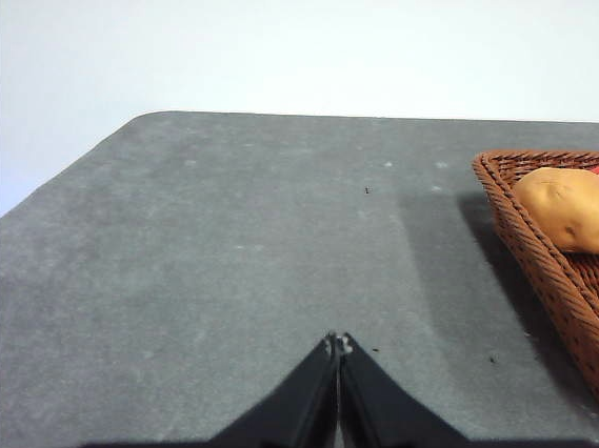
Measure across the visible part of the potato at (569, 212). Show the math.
True size: about 6.4 cm
Endpoints: (568, 251), (572, 170)
Size in pixels = sqrt((572 - 568)^2 + (251 - 170)^2) = 81 px
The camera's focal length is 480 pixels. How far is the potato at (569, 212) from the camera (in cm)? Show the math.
Depth = focal length * true size / size in pixels = 480 * 6.4 / 81 = 37.9 cm
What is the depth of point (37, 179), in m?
0.769
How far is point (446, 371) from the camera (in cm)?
29.4
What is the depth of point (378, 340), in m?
0.315
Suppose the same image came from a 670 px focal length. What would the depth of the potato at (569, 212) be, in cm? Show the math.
Depth = focal length * true size / size in pixels = 670 * 6.4 / 81 = 52.9 cm
